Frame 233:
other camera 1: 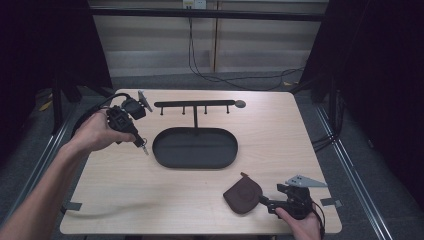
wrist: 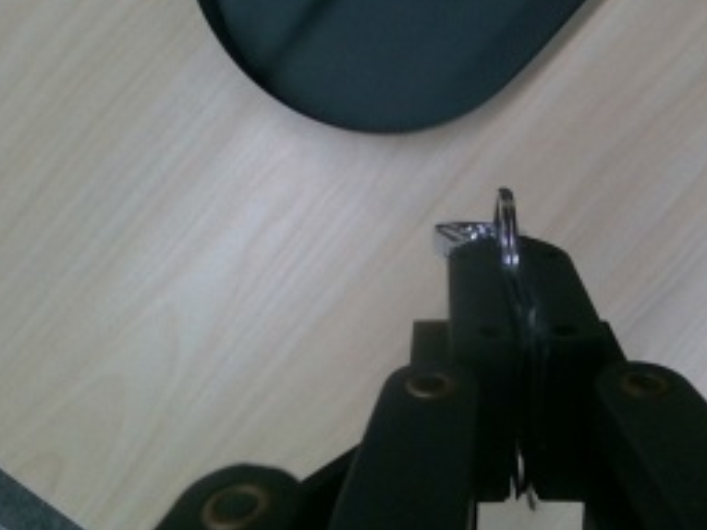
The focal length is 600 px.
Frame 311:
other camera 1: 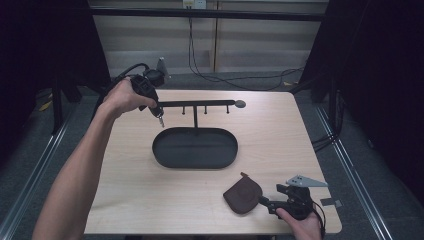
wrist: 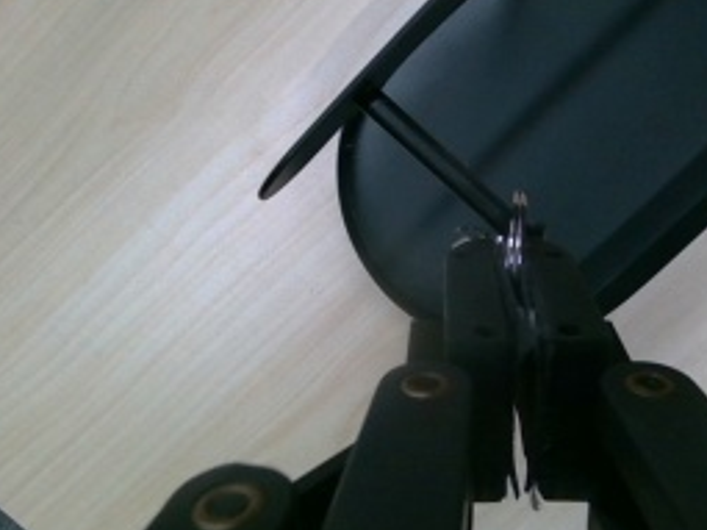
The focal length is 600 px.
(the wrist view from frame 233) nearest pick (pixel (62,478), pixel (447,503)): pixel (447,503)
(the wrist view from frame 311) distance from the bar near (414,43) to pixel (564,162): 8.9 centimetres
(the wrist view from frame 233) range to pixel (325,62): 26.8 centimetres
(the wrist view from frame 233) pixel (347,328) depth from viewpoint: 28.7 centimetres
